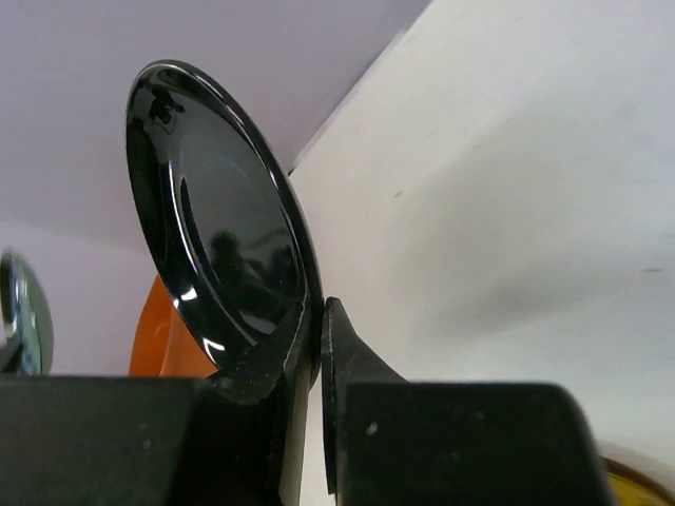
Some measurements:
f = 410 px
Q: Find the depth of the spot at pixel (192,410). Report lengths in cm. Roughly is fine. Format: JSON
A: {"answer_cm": 3}
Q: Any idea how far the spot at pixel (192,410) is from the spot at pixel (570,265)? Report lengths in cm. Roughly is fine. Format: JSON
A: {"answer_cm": 30}
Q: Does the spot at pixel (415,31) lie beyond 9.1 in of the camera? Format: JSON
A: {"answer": true}
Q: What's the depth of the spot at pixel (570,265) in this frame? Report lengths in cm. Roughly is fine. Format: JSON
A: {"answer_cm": 28}
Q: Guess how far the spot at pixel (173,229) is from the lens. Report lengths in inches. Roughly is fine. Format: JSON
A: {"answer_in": 9}
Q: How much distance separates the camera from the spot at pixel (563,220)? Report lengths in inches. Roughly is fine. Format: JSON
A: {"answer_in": 11}
